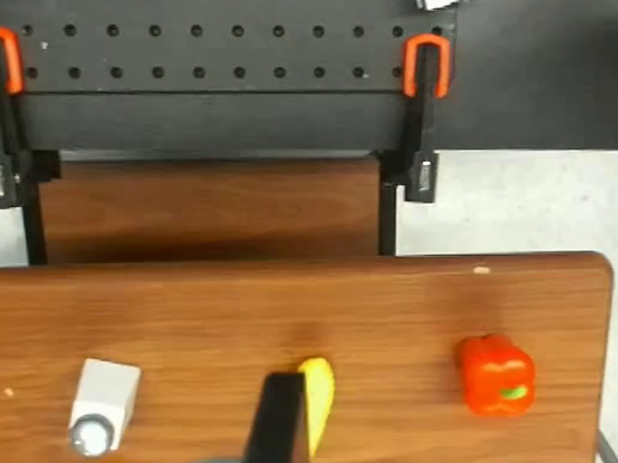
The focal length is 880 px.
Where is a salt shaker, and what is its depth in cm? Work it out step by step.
Pixel: (102, 403)
Endpoints: (72, 402), (132, 415)
Size in the image = sqrt((132 - 72)**2 + (415 - 402)**2) = 61 px
Real size ~ 3.5 cm
Distance from the camera = focal length * real size / size in the image = 880 * 3.5 / 61 = 50.5 cm
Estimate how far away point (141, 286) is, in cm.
55.2
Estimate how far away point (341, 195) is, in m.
1.175
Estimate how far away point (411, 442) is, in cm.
61.4
